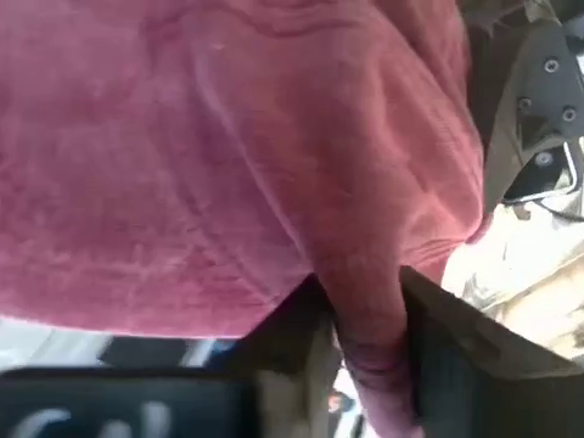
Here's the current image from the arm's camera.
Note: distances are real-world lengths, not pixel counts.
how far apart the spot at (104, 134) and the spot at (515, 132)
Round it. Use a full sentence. As the crow flies, the spot at (104, 134) to the spot at (515, 132) is 16 centimetres.
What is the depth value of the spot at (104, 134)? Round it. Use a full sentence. The depth of the spot at (104, 134) is 12 centimetres.
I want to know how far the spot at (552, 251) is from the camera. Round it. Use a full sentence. From the viewpoint of this photo, the spot at (552, 251) is 214 centimetres away.
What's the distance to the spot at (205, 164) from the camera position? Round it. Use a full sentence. The camera depth at the spot at (205, 164) is 11 centimetres.
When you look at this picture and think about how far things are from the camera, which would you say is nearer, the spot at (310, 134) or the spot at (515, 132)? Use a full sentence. From the camera's viewpoint, the closer of the spot at (310, 134) and the spot at (515, 132) is the spot at (310, 134).
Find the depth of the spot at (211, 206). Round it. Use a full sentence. Relative to the camera, the spot at (211, 206) sits at a depth of 12 centimetres.
